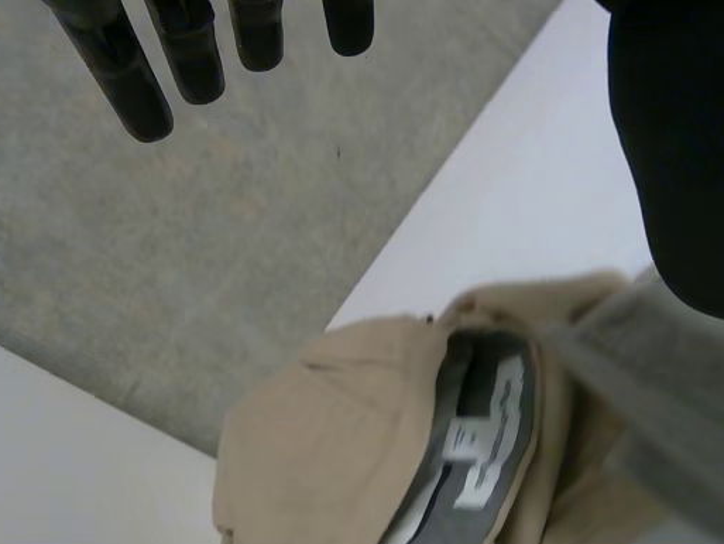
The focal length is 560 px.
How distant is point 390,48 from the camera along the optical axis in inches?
22.56

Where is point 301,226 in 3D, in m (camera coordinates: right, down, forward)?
(-0.065, -0.049, 0.597)

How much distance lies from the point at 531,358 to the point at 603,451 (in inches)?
1.86

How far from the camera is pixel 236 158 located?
568mm

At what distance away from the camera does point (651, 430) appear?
0.195m

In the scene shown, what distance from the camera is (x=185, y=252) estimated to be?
0.579 meters

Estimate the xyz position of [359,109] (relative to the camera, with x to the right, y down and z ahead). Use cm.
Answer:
(-0.3, -17.1, 58.1)

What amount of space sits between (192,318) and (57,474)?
0.620 ft

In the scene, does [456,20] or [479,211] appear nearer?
[479,211]

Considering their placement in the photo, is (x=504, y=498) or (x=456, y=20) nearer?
(x=504, y=498)

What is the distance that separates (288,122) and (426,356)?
37.9 centimetres

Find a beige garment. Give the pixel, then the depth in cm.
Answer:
(325,458), 28.4 cm

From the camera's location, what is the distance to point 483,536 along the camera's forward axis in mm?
191

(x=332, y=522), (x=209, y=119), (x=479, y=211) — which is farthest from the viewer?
(x=209, y=119)

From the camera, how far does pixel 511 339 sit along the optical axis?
245mm

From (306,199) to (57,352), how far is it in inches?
12.01

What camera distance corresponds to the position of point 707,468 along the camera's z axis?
6.89 inches

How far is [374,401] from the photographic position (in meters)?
0.290
